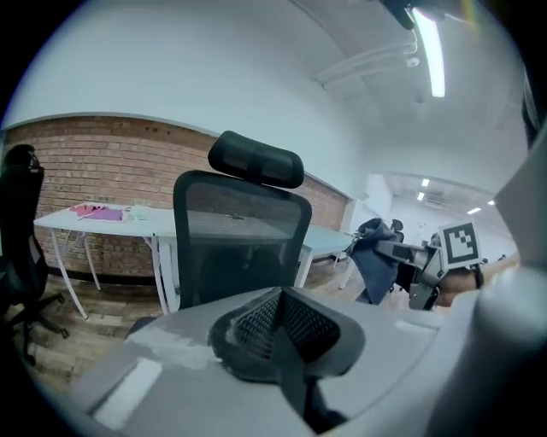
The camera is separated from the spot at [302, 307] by 8 centimeters.
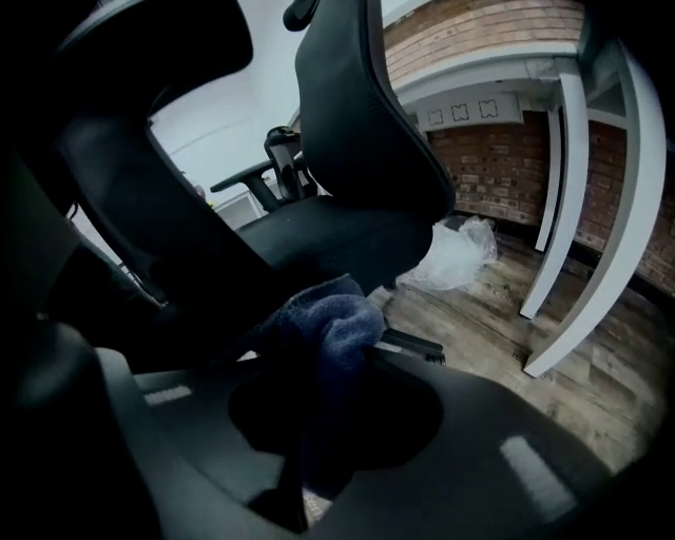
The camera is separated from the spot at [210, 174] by 207 centimeters.
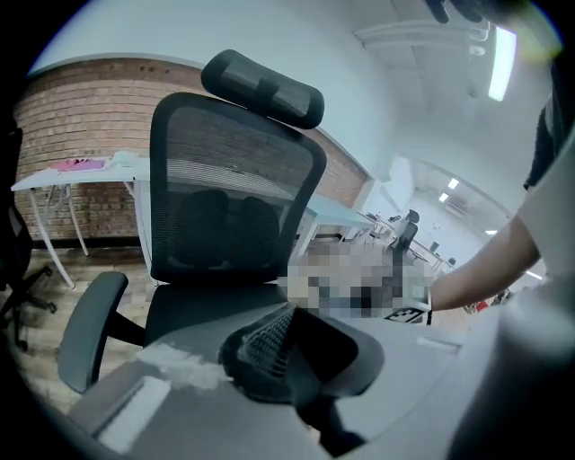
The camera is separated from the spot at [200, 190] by 29 centimeters.
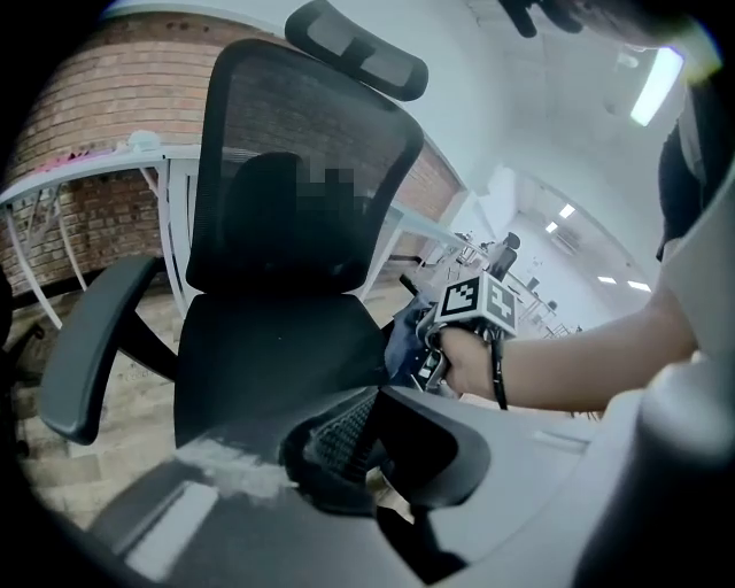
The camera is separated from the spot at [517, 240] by 174 centimeters.
